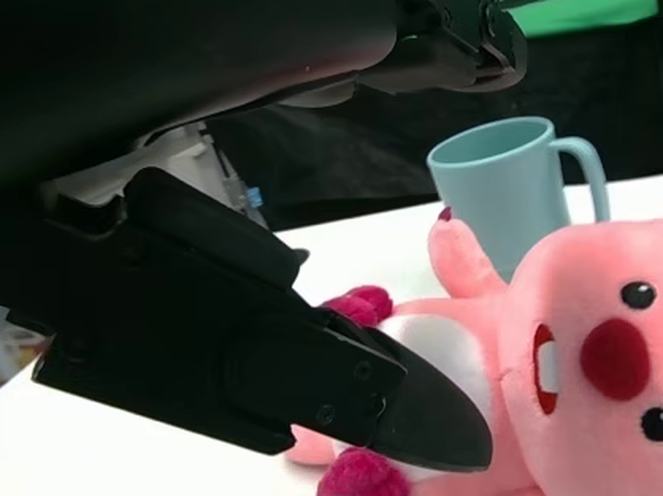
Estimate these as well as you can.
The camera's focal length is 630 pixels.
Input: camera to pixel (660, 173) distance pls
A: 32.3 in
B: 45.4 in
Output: A
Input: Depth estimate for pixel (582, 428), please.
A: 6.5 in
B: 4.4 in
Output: A
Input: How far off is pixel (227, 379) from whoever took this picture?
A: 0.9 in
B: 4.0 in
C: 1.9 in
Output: B
